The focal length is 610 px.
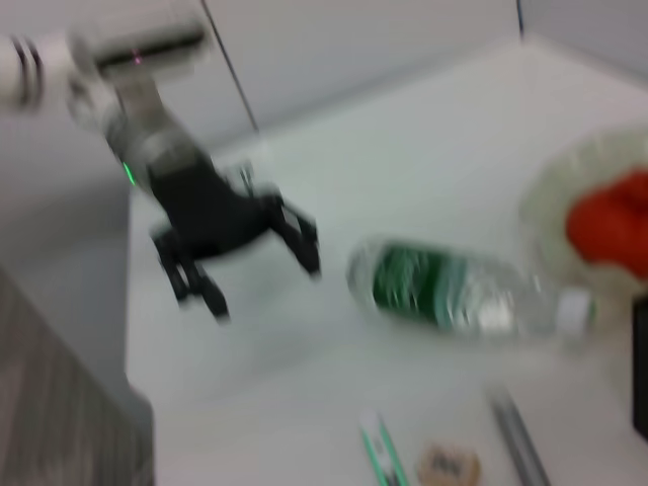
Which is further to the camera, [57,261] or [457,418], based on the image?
[57,261]

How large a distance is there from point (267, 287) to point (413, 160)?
0.225 meters

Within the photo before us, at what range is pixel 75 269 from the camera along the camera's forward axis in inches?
34.40

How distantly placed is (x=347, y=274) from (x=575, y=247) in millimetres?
190

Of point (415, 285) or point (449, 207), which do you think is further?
point (449, 207)

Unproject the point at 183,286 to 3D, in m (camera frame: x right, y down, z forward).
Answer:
(-0.099, 0.028, 0.413)

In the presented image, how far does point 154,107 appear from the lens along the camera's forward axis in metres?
0.422

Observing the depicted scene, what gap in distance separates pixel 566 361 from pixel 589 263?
0.071 m

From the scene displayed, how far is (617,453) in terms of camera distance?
13.70 inches

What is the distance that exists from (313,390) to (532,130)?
1.235ft

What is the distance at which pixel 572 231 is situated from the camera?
0.444 m

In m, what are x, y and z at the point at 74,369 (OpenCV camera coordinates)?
(-0.569, 0.276, 1.372)

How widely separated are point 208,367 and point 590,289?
29.8 cm

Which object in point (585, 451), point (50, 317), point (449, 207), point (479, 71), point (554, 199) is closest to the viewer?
point (585, 451)

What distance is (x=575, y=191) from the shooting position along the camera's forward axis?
491 millimetres

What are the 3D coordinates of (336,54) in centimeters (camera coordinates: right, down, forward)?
(0.8, -25.7, 83.0)

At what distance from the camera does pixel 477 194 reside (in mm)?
581

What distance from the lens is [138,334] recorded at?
1.817ft

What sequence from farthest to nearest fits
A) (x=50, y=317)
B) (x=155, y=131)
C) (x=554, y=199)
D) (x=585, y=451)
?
1. (x=50, y=317)
2. (x=554, y=199)
3. (x=155, y=131)
4. (x=585, y=451)

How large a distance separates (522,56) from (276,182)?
0.365 metres

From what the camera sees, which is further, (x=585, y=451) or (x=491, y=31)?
(x=491, y=31)

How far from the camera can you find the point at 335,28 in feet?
2.661

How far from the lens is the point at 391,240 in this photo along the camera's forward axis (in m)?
0.562
